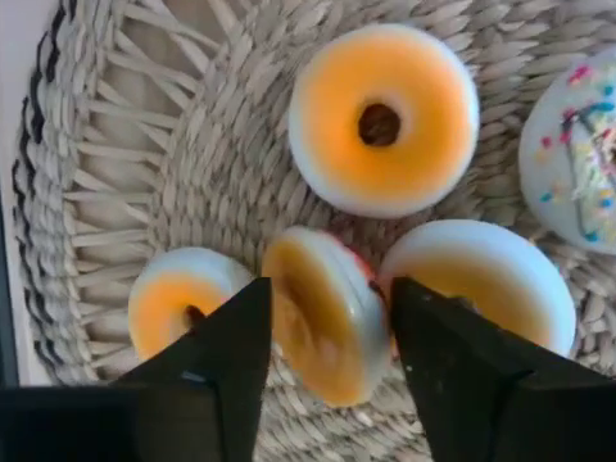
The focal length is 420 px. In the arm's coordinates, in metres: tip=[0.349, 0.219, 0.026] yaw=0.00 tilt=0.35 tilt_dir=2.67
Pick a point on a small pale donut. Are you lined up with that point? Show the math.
Small pale donut: pixel (330, 321)
Going straight down, the gripper lands at: (341, 298)
Error right in the picture ≈ 0.000 m
Error up in the picture ≈ -0.003 m
Picture right, in the arm's axes = (cos(yaw), sin(yaw)) = (cos(0.00), sin(0.00)) = (1.000, 0.000)
Picture up, in the arm's axes = (-sin(yaw), cos(yaw)) = (0.000, 1.000)
Move = error right × picture right + error up × picture up = 0.000 × (1.000, 0.000) + (-0.003) × (0.000, 1.000) = (0.000, -0.003) m
Target = tip + move = (0.349, 0.219) + (0.000, -0.003) = (0.349, 0.216) m
Distance to move = √(0.000² + (-0.003)²) = 0.003 m
Lined up (within 0.02 m)? 0.003 < 0.02, so yes
